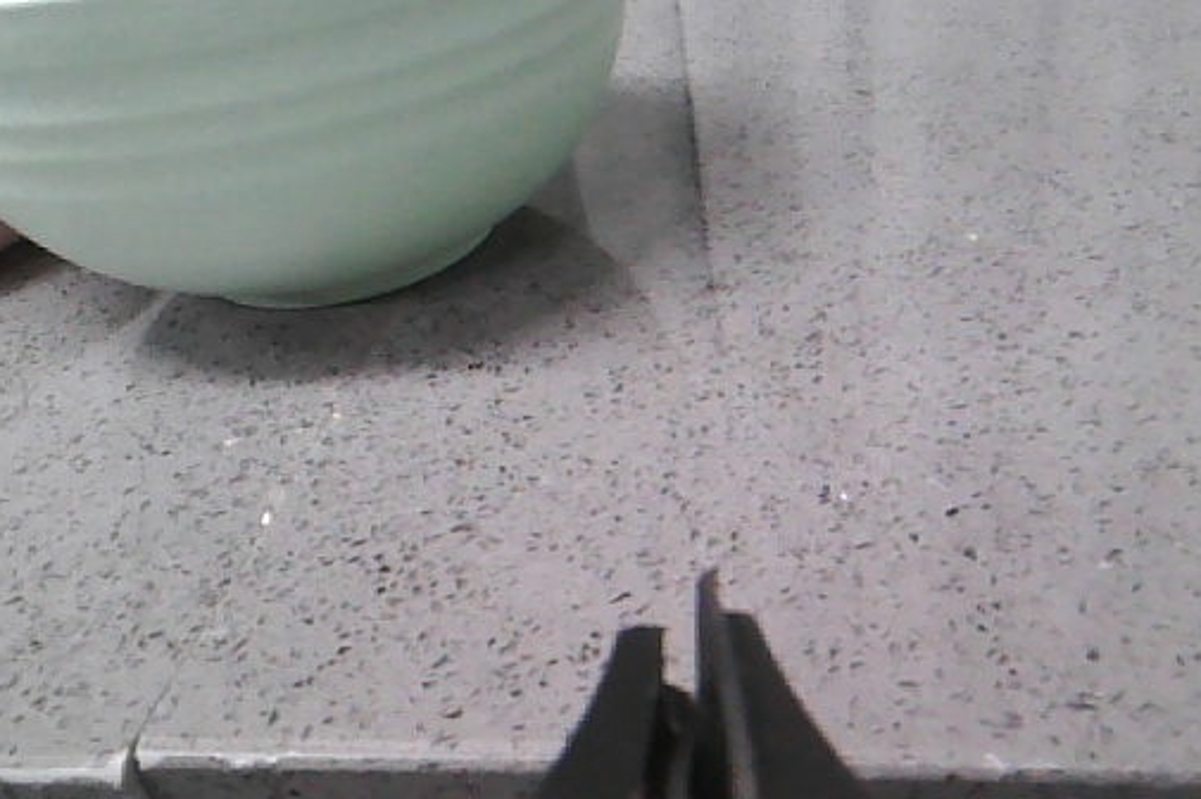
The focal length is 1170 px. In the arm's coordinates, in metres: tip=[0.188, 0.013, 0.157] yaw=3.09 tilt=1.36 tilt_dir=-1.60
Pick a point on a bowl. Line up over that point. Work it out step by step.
Bowl: at (255, 74)
Where the gripper would land: below the image
Offset right in the image ≈ -0.078 m
Offset up in the image ≈ 0.141 m
Image right, in the arm's axes = (cos(yaw), sin(yaw)) = (cos(3.09), sin(3.09)) = (-0.999, 0.052)
Image up, in the arm's axes = (-sin(yaw), cos(yaw)) = (-0.052, -0.999)
Move = offset right × image right + offset up × image up = -0.078 × (-0.999, 0.052) + 0.141 × (-0.052, -0.999) = (0.071, -0.145) m
New position = tip + move = (0.188, 0.013) + (0.071, -0.145) = (0.259, -0.132) m
Length of the move = √(0.071² + (-0.145)²) = 0.161 m
Already lined up (within 0.02 m)? 0.161 ≥ 0.02, so no
